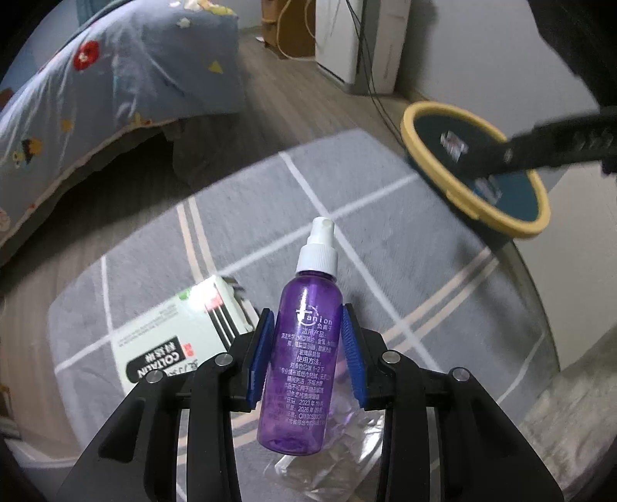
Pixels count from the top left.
**What's the distance to pixel [181, 298] from the camera position? Answer in a sentence.**
Seen from the camera, pixel [181, 298] lies at a depth of 6.6 inches.

**How far is pixel [212, 265] from me, looking through this camera? Answer in a sentence.**
The range from the camera to pixel [212, 265] is 7.9 inches.

**Estimate how far from the lens pixel [283, 410] is. Answer in a sentence.**
The camera sees pixel [283, 410] at a depth of 3.3 inches.

**If I'm looking through this camera, how far away is pixel [288, 341]? Answer in a sentence.**
The depth at pixel [288, 341] is 3.8 inches.

**Range to pixel [212, 227]? Answer in a sentence.**
Measured from the camera, pixel [212, 227] is 8.6 inches away.

**How far is pixel [364, 173] located from pixel [181, 298]? Answer in a sentence.**
The distance separating pixel [364, 173] and pixel [181, 298] is roughly 8.7 inches.

